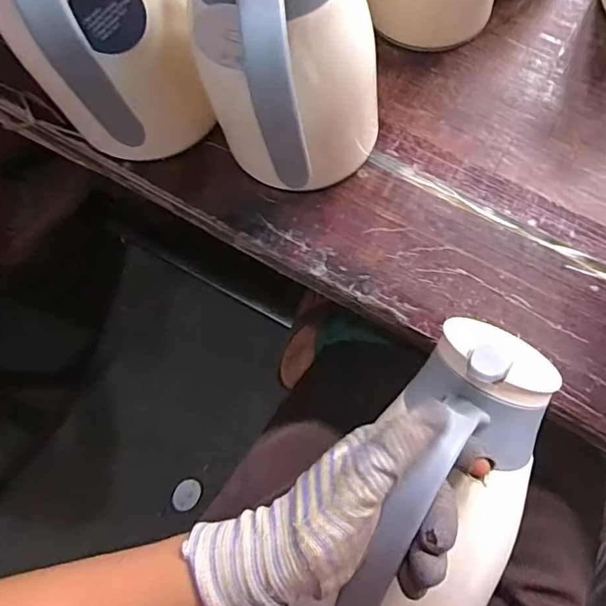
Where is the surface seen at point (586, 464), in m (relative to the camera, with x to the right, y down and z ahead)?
(0.249, 0.139, 0.456)

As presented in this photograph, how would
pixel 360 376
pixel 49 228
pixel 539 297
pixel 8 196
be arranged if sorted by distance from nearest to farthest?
pixel 539 297 → pixel 360 376 → pixel 8 196 → pixel 49 228

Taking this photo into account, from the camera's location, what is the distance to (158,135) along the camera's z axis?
46.6 cm

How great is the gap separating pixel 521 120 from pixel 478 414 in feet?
0.985

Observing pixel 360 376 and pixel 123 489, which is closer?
pixel 360 376

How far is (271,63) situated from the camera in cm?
27.6

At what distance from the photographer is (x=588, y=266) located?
0.437 metres

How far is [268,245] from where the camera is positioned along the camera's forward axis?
1.538ft

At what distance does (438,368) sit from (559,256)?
17.5 centimetres

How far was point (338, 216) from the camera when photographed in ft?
1.536

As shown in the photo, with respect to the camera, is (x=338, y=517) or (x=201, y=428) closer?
(x=338, y=517)

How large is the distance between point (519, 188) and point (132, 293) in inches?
33.68

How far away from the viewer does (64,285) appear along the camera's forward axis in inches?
41.96

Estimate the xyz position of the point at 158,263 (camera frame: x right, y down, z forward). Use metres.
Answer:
(-0.275, -0.088, 1.129)

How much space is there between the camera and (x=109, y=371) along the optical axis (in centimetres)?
111.2

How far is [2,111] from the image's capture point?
535 millimetres

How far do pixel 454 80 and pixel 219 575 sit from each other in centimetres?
44.7

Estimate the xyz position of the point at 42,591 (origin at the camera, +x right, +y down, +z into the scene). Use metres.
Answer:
(-0.128, 0.144, 0.323)

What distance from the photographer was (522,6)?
19.95 inches

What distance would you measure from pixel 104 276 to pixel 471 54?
0.859m

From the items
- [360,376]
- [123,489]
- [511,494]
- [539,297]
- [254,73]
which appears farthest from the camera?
[123,489]

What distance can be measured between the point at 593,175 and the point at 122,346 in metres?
0.913
